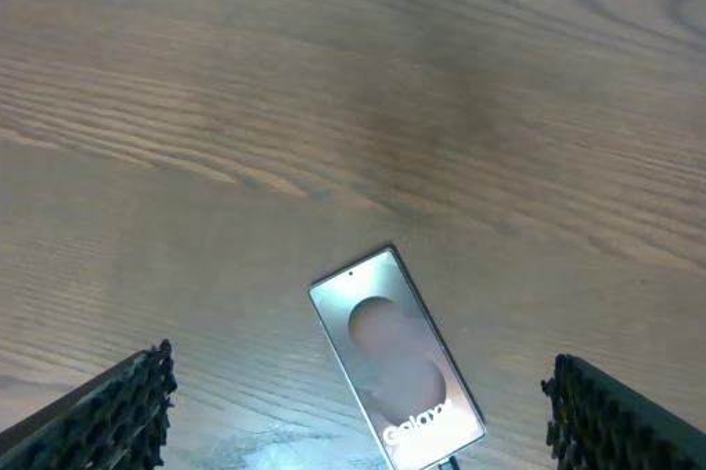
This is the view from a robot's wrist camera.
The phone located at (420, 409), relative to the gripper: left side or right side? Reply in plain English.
For alignment with the phone located at (420, 409), the direction of travel is right.
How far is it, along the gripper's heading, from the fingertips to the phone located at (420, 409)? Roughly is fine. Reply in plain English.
The gripper's remaining advance to be level with the phone located at (420, 409) is 7 inches.
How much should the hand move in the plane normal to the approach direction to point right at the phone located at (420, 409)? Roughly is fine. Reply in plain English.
The in-plane displacement from the gripper axis to the phone located at (420, 409) amounts to 2 inches to the right and 8 inches down.
